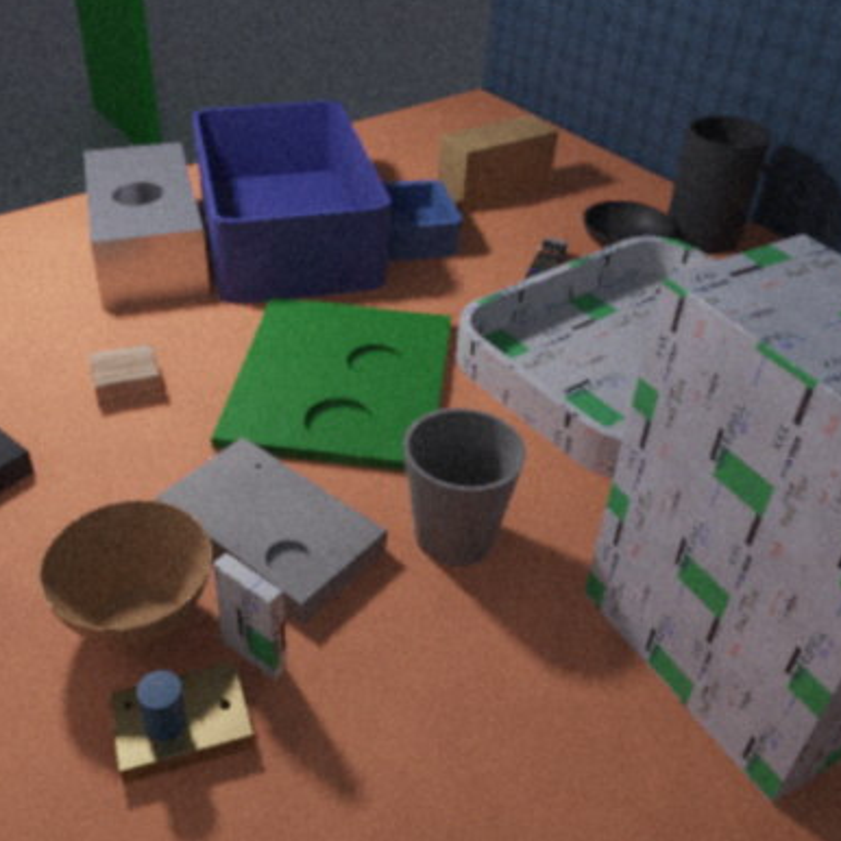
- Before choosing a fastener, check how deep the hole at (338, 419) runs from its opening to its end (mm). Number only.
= 7
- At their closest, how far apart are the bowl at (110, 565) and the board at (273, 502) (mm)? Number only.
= 24
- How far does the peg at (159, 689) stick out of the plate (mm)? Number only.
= 30
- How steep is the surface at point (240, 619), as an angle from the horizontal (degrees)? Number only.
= 90
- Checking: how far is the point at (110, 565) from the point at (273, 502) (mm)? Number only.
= 111
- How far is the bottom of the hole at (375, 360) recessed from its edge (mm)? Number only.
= 6
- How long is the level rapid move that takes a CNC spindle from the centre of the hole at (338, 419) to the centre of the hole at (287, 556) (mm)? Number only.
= 145
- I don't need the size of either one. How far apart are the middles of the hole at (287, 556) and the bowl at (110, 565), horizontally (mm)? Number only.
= 95
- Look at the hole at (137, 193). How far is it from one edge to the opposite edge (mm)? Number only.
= 47
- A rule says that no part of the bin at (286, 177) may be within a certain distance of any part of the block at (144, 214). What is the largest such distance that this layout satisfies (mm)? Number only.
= 8
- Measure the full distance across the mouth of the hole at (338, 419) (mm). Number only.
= 52
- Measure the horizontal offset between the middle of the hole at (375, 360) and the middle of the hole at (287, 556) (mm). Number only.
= 222
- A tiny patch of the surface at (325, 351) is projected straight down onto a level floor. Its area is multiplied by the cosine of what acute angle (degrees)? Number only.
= 0
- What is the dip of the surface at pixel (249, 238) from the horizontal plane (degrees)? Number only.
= 90
